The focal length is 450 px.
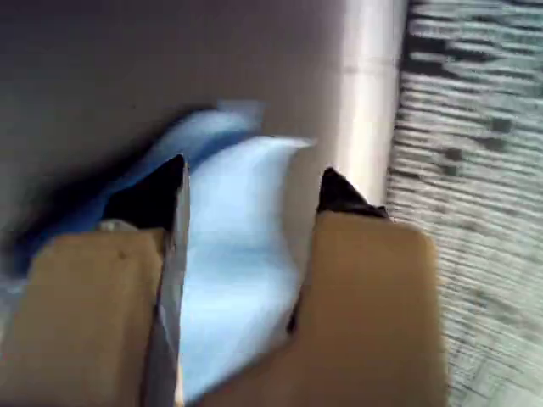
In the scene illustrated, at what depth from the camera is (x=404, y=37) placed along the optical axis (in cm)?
51.3

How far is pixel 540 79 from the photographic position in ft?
1.583

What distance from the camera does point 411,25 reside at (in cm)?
50.4

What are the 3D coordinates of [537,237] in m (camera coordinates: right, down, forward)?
(0.387, 0.037, 0.599)

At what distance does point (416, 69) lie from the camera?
53.0 centimetres

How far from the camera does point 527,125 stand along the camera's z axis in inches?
20.38

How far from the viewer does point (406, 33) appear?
0.510 meters

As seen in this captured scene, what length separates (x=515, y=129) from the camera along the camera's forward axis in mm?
526

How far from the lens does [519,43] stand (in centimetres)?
47.0

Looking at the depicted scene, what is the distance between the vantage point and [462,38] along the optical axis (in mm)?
489
